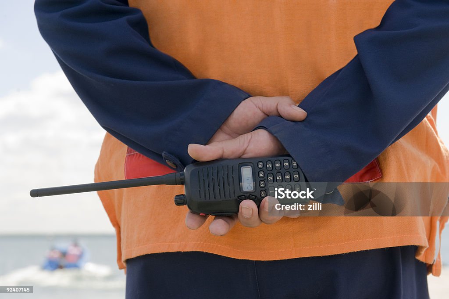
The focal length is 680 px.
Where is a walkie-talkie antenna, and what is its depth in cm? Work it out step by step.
Position in the image: (112, 185)
Edges: (30, 193), (183, 178)
Size in pixels = sqrt((183 - 30)^2 + (193 - 178)^2) = 154 px
Real size: about 14.8 cm
Distance = focal length * real size / size in pixels = 680 * 14.8 / 154 = 65.4 cm
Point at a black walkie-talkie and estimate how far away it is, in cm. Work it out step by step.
Position in the image: (211, 182)
Edges: (30, 193), (303, 178)
Size in pixels = sqrt((303 - 30)^2 + (193 - 178)^2) = 273 px
Real size: about 25.4 cm
Distance = focal length * real size / size in pixels = 680 * 25.4 / 273 = 63.3 cm
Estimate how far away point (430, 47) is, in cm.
66.8
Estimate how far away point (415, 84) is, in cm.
65.9
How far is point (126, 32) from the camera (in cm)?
70.1
